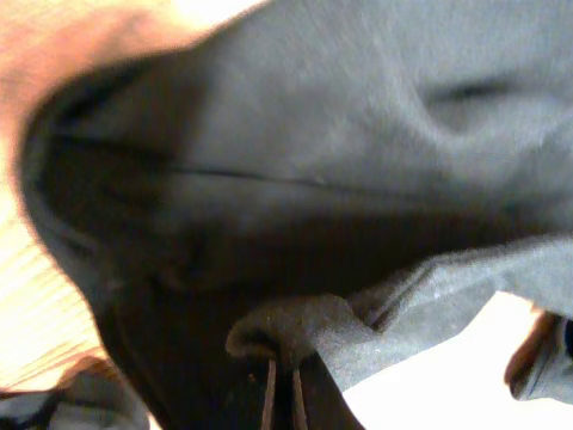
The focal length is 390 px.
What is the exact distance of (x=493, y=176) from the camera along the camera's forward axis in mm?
203

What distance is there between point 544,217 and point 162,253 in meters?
0.21

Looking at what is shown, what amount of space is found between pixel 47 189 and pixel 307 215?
4.41 inches

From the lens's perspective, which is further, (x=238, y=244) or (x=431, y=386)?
(x=431, y=386)

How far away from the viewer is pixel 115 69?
14.1 cm

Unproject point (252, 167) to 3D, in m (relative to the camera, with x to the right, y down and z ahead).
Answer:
(-0.015, -0.021, 0.171)

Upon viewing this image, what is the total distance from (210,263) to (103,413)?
0.10 m

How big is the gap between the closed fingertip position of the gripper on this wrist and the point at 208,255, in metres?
0.10

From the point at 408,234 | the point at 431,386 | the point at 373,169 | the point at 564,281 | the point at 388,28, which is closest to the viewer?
the point at 388,28

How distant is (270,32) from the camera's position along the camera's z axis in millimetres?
145

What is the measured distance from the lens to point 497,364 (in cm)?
28.2

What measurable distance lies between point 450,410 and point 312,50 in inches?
11.36

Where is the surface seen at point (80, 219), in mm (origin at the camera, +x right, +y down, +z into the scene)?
(-88, 2, 165)

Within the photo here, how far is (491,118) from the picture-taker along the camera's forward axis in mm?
182

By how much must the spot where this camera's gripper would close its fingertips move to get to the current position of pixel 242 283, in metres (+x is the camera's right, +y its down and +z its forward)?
(-0.021, 0.000, 0.098)

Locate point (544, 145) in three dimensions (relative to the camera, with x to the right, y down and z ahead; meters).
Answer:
(0.135, -0.037, 0.201)

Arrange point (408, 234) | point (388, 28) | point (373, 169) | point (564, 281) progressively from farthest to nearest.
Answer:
point (564, 281) → point (408, 234) → point (373, 169) → point (388, 28)

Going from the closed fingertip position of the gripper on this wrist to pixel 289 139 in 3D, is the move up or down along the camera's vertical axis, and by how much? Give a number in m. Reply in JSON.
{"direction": "up", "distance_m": 0.067}

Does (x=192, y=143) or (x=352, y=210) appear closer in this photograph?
(x=192, y=143)

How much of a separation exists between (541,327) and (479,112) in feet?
0.58

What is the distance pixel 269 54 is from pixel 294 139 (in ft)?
0.12

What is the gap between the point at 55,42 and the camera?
0.13 m

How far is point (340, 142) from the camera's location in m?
0.17

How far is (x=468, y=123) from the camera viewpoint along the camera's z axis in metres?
0.18

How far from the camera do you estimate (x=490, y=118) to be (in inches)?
7.17

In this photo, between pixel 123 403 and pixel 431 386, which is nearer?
pixel 123 403

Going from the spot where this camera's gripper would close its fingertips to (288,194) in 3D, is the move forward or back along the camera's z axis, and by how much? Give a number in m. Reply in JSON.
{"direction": "forward", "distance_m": 0.085}
